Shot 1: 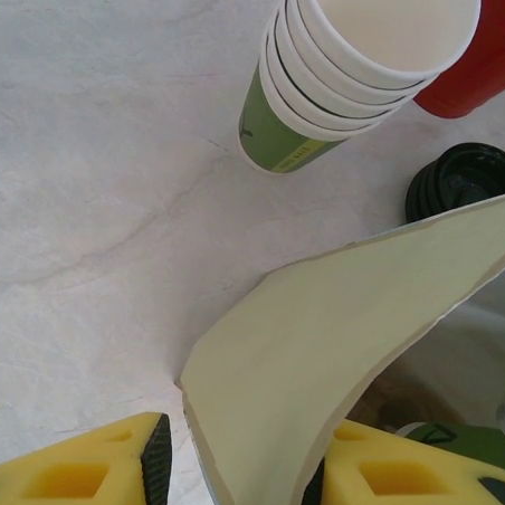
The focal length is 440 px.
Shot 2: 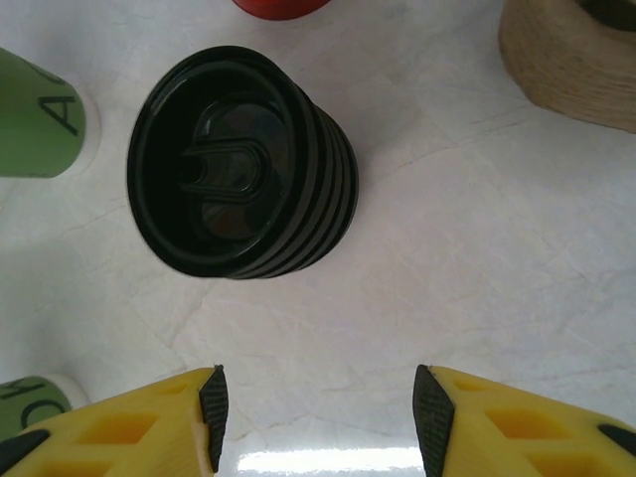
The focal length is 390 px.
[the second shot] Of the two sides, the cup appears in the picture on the left.
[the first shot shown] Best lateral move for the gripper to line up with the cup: right.
